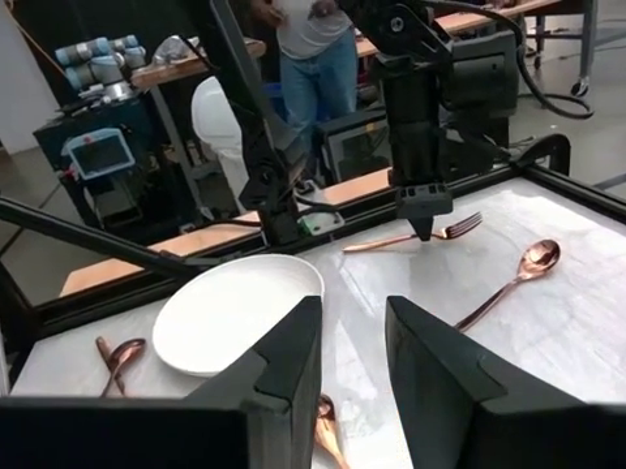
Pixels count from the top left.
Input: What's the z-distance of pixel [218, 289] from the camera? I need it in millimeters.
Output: About 528 mm.
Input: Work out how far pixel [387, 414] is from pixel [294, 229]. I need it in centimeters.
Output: About 29.7 cm.
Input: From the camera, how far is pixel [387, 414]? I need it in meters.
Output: About 0.341 m.
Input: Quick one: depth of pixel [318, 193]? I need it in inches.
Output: About 27.0 in.
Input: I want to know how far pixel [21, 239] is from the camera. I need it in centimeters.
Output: About 314.6 cm.
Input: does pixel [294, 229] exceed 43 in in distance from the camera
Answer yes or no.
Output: No.
